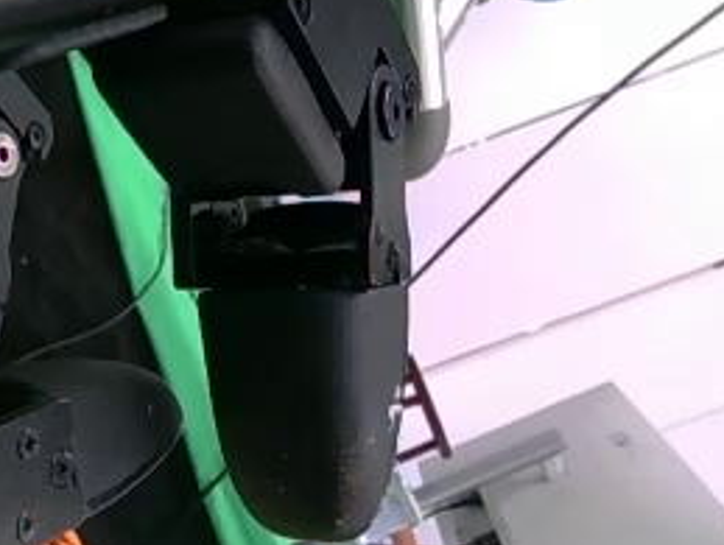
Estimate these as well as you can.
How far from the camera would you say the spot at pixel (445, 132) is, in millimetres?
~1482 mm

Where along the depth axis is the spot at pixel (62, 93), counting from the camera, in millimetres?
~813 mm

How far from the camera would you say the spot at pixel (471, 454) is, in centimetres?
~170.0 cm

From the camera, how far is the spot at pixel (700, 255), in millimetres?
~2131 mm

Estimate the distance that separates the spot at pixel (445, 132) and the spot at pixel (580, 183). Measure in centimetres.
~64.5 cm

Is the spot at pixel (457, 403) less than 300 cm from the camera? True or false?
true

